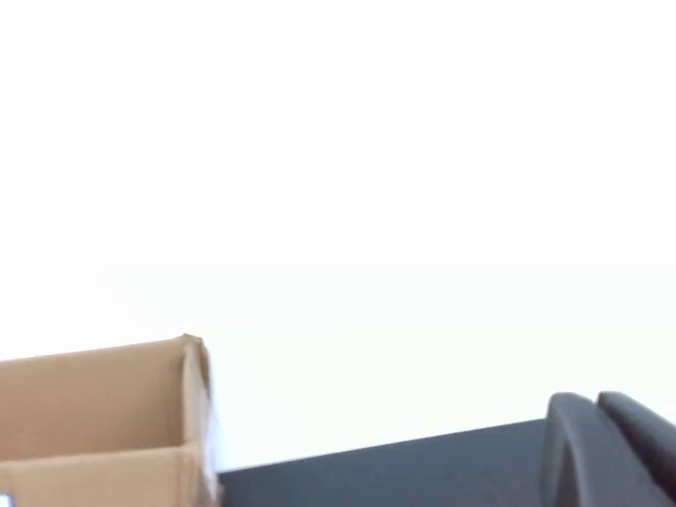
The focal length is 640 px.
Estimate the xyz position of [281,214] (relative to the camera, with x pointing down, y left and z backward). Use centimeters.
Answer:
(-5.4, 5.7, -66.4)

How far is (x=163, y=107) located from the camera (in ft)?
2.015

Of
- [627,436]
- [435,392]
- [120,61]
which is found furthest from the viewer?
[435,392]

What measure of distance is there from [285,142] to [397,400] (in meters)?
0.329

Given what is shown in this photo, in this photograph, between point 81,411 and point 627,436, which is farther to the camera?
point 81,411

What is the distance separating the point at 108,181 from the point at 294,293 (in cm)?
21.9

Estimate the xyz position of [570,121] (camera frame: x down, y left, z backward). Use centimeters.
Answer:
(-15.3, -24.7, -68.0)

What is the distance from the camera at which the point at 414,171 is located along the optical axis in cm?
67.1

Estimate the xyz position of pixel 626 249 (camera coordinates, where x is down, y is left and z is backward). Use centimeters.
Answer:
(-2.0, -33.2, -73.9)

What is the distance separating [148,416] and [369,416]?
250 mm

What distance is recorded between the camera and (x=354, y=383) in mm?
740

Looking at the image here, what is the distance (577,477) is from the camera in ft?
0.309

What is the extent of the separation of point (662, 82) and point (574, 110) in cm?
10.0

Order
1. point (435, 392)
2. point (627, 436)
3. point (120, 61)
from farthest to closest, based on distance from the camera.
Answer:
point (435, 392), point (120, 61), point (627, 436)

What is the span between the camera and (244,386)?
0.720 meters

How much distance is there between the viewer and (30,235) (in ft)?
2.081

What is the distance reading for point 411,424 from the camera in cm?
76.8

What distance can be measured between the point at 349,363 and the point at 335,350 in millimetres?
24

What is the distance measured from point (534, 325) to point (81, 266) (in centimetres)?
50.4

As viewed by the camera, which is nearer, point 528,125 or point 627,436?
point 627,436

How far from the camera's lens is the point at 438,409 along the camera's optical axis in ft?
2.520

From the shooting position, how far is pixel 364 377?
2.428 feet

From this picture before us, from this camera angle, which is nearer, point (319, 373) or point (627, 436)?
point (627, 436)
